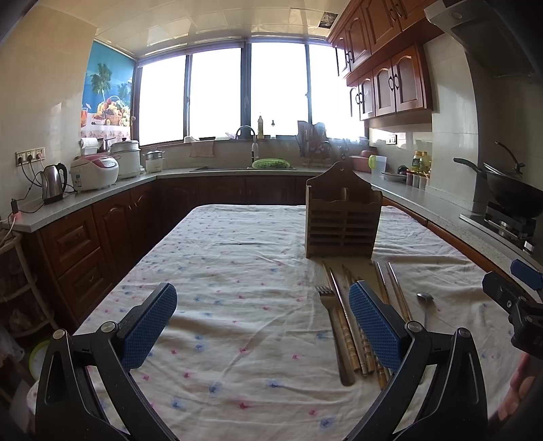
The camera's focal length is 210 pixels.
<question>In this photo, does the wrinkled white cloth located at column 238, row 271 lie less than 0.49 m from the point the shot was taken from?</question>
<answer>Yep.</answer>
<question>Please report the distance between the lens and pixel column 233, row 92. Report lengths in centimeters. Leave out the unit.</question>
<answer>188.2</answer>
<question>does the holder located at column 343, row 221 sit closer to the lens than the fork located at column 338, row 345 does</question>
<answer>Nope.</answer>
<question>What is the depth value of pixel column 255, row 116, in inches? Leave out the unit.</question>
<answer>76.8</answer>
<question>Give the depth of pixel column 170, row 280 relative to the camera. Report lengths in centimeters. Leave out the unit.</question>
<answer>31.7</answer>
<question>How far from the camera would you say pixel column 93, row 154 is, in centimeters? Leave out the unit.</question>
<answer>96.9</answer>
